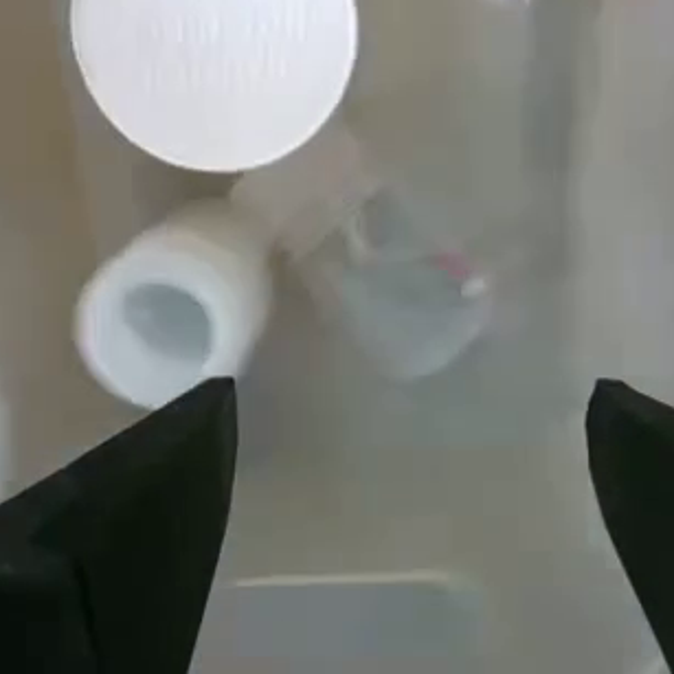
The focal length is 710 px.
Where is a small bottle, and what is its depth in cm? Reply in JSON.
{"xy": [398, 288], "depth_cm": 19.7}
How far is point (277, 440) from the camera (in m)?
0.214
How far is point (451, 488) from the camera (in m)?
0.215
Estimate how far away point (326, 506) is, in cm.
21.9
